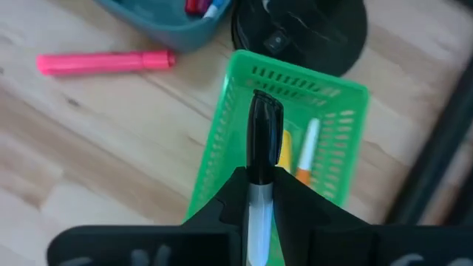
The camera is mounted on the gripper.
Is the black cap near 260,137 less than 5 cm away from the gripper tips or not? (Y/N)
Y

